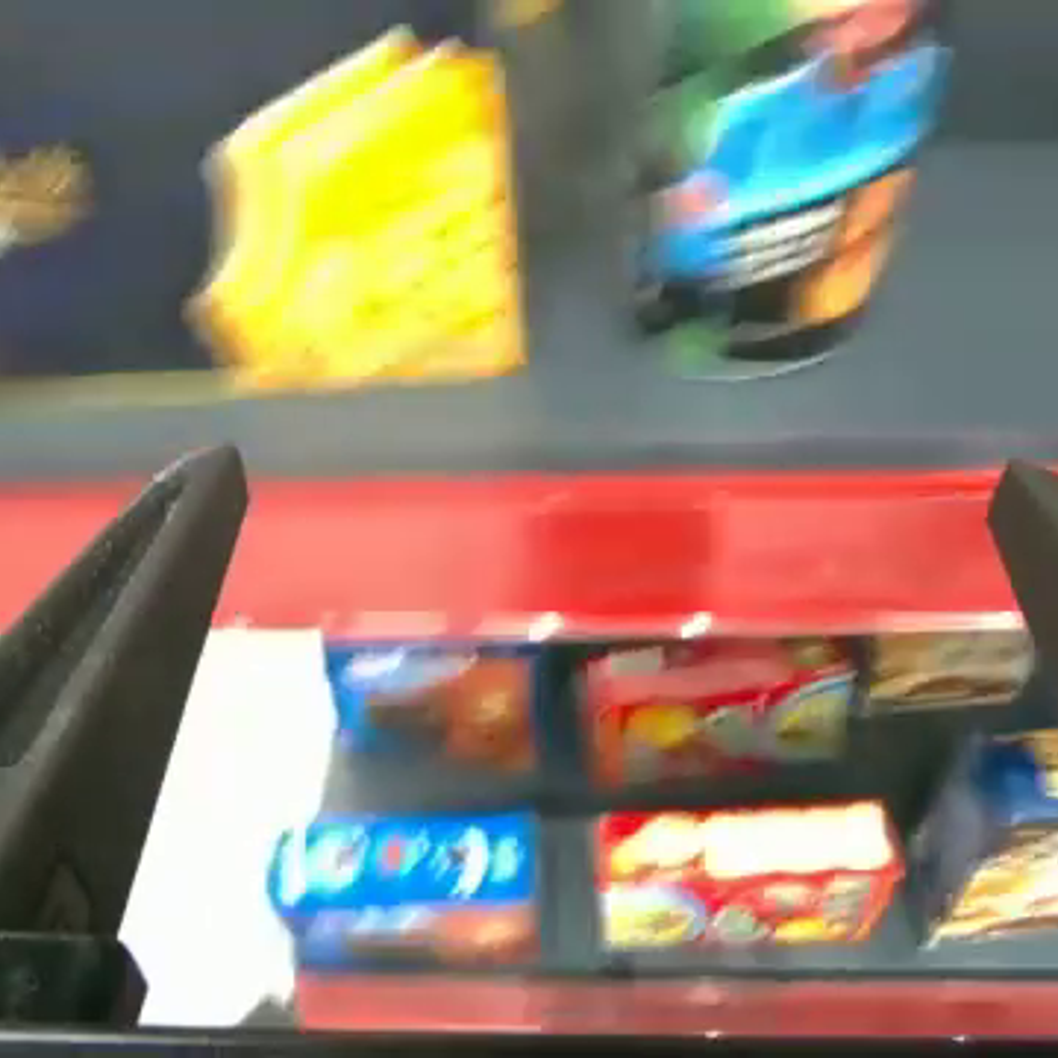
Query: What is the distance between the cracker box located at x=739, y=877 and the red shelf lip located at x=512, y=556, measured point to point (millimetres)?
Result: 296 millimetres
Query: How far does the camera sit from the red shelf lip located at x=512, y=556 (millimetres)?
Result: 232 millimetres
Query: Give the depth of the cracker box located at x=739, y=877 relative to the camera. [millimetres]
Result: 461 millimetres
